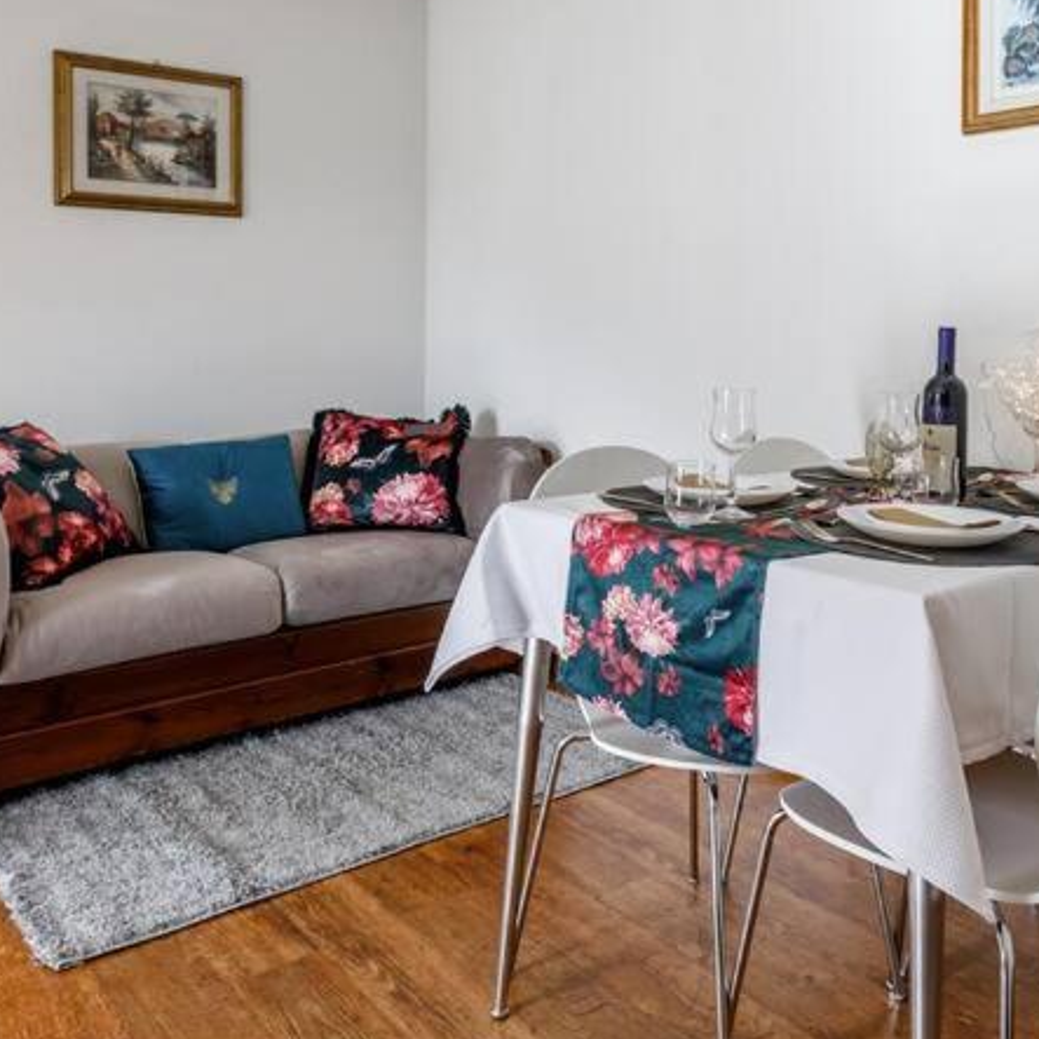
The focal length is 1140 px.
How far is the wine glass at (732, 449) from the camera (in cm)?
188.8
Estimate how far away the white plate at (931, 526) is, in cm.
156.4
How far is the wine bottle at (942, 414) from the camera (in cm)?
201.2
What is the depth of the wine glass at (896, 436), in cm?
194.8
